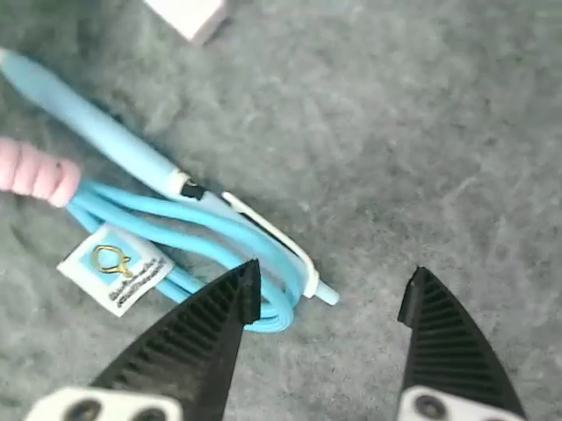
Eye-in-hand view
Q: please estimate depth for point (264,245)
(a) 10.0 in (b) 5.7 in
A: b
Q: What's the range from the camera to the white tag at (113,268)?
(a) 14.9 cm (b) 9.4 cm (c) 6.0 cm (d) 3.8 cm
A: a
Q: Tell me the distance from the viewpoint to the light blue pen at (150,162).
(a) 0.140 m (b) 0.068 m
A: a
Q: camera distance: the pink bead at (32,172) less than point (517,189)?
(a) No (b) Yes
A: b
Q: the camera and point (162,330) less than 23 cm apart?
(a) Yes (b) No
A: a
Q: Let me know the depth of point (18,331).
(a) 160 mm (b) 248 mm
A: a
